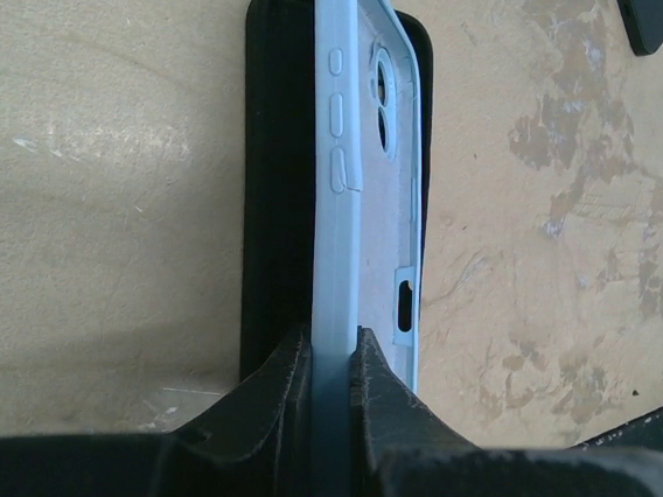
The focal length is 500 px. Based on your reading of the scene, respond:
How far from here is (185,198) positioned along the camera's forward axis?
0.529 feet

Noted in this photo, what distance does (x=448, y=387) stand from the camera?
239 millimetres

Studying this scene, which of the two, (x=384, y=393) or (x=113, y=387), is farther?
(x=113, y=387)

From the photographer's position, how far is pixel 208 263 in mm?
168

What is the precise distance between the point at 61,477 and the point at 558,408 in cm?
31.8

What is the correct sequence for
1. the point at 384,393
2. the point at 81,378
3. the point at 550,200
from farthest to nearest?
the point at 550,200
the point at 81,378
the point at 384,393

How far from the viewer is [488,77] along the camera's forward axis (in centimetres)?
23.1

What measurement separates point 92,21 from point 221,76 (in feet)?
0.12

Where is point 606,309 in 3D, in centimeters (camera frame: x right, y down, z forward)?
(17.9, 4.0, 31.4)

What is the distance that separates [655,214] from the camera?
13.31 inches

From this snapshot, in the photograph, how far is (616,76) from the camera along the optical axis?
0.957 ft

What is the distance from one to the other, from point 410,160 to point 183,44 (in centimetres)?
8.8

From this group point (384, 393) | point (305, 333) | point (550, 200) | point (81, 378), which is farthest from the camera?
point (550, 200)

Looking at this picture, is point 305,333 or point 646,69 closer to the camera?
point 305,333

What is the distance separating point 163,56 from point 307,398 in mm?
115

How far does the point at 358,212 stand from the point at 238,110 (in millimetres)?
69

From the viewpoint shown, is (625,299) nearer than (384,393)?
No

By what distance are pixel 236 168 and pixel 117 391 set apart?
3.12 inches

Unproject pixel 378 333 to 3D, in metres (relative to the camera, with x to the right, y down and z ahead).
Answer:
(0.016, 0.029, 0.171)

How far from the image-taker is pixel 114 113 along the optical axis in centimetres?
14.8

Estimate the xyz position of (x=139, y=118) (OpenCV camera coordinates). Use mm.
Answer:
(-56, -38, 151)

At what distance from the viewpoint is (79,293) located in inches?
5.83

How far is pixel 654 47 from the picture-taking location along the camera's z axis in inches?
11.75
